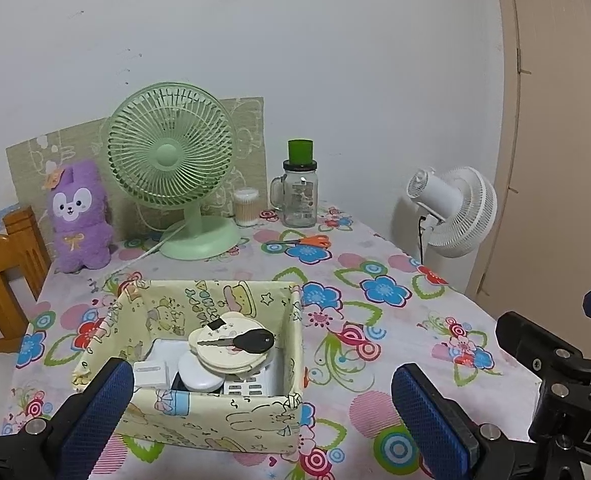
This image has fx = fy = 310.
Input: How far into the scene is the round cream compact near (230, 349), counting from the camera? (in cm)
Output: approximately 27.8 centimeters
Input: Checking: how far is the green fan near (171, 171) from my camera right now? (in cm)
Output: approximately 44.1 centimeters
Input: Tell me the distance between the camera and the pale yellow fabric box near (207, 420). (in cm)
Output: approximately 19.8 centimeters
